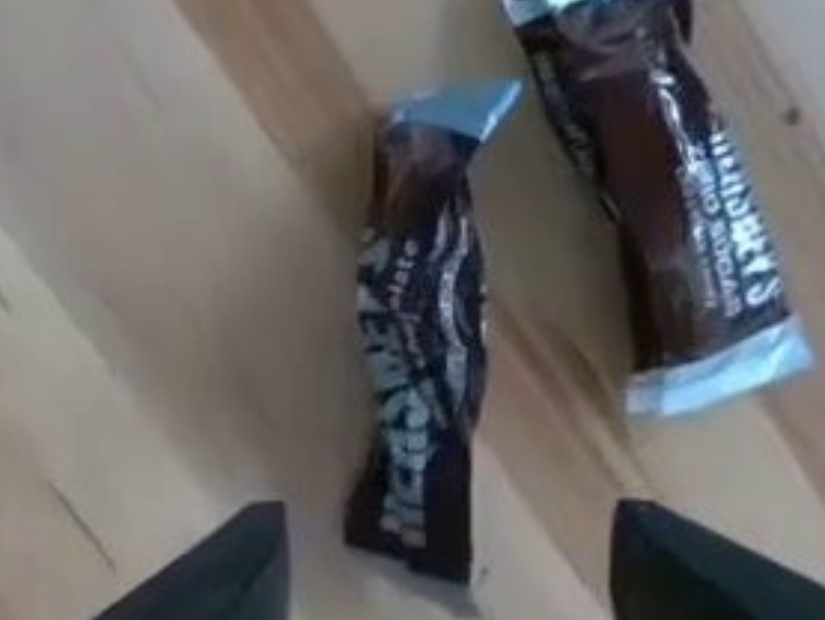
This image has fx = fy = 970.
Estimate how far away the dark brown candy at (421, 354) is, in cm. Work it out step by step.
Physical size ≈ 7.8 cm
Endpoints: (402, 562), (446, 90)
Apparent size = √((446 − 402)² + (562 − 90)²) = 474 px
Distance = focal length × physical size / apparent size = 970 × 7.8 / 474 = 16.0 cm
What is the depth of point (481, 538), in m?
0.173
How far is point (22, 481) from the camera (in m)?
0.164
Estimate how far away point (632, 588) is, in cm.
9.7
